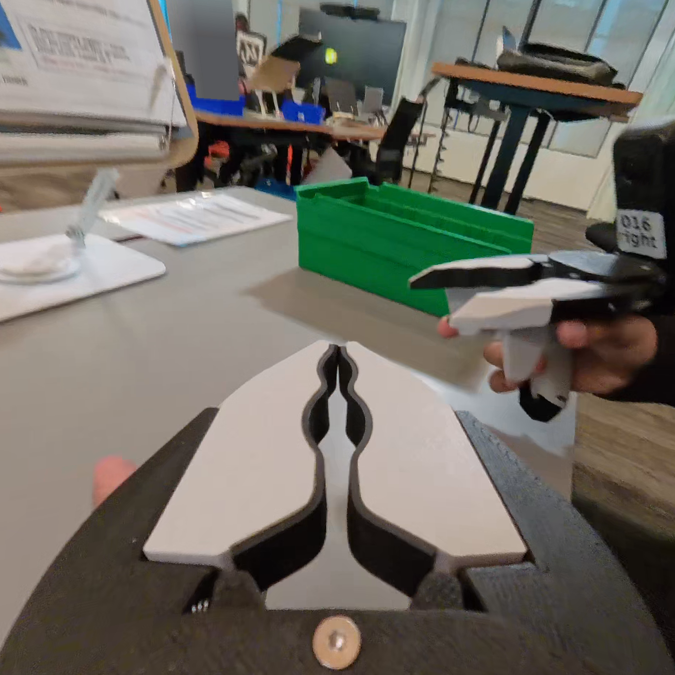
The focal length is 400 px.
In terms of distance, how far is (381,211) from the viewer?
0.688 metres

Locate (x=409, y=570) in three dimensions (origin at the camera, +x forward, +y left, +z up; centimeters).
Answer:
(6.5, -1.3, -4.0)

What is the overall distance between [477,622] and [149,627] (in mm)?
44

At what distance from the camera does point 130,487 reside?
7.4cm

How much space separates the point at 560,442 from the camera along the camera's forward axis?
32.1 centimetres

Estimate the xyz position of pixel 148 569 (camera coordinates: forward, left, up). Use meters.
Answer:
(0.060, 0.029, -0.036)

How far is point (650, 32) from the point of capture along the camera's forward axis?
205.36 inches

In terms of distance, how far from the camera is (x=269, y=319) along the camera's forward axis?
1.417 feet

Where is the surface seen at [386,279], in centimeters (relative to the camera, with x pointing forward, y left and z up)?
(51.7, -6.4, 7.1)

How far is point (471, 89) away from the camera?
5.487 ft

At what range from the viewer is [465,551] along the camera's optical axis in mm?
62

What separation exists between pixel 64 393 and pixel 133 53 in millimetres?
328

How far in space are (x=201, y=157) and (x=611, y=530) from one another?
10.958 feet

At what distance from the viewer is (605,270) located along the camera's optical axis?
0.832 feet

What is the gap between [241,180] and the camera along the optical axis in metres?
3.310
